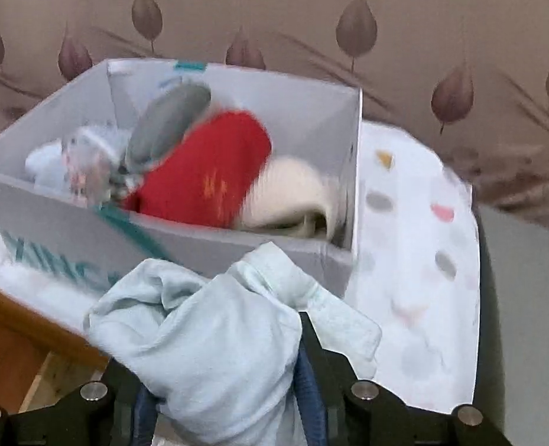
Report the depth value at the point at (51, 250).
Roughly 249 mm
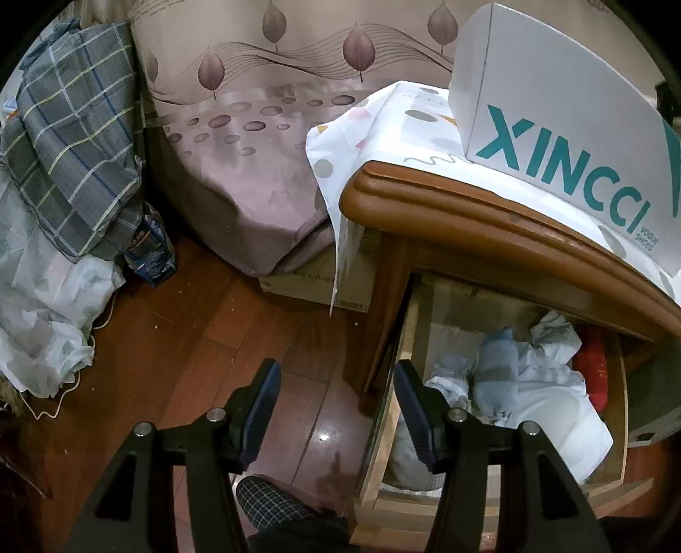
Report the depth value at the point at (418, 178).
Roughly 125 mm
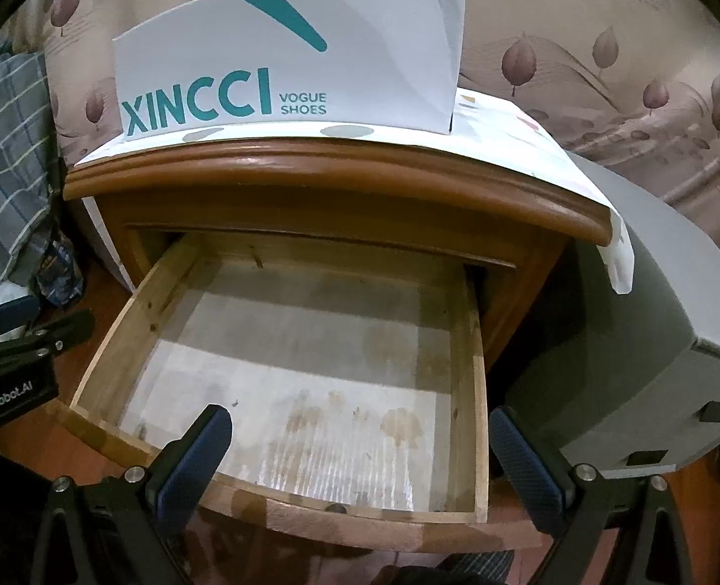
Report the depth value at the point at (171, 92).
Roughly 176 mm
